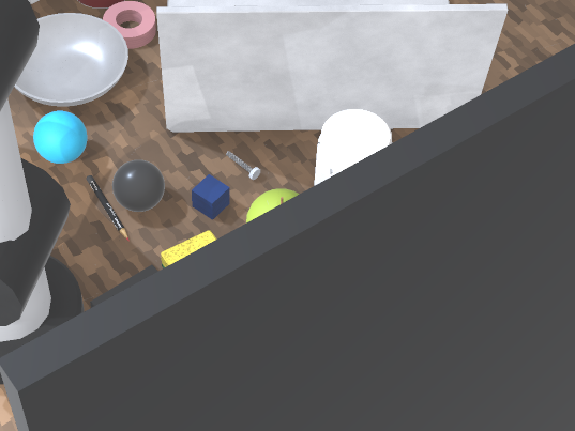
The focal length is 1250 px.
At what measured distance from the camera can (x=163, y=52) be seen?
1.284 metres

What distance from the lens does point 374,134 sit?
123.9cm

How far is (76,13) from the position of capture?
58.40 inches

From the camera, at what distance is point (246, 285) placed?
62.0 centimetres

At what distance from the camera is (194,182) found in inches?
54.33

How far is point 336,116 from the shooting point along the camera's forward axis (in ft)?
4.109

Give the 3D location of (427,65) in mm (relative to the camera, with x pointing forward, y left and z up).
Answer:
(1325, -150, 160)

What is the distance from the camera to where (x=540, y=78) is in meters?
0.685

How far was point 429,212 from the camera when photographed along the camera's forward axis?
2.268ft

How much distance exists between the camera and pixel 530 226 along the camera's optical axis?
0.798 m

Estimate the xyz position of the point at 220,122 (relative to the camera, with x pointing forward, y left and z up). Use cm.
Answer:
(140.7, 7.6, 10.5)
